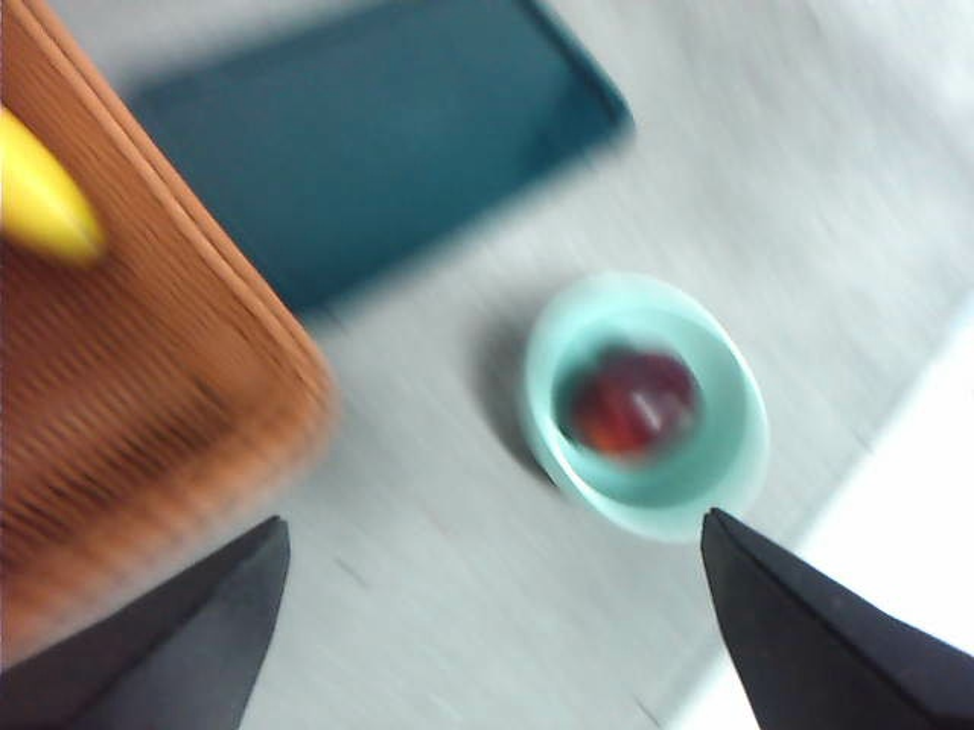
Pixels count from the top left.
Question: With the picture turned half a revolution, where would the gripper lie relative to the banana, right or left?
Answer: left

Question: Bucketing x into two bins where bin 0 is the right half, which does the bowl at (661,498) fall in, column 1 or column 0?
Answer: column 0

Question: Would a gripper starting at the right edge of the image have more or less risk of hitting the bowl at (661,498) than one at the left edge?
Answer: more

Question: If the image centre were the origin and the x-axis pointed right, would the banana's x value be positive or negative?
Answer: negative

